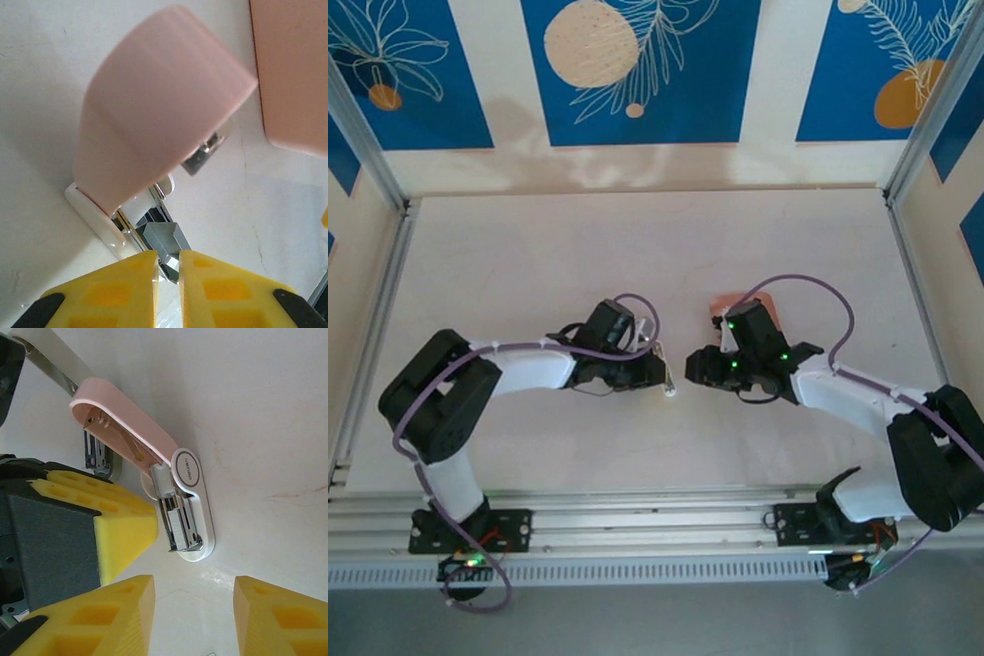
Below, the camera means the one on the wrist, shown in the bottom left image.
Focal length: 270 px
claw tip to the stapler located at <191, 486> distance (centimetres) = 6.8
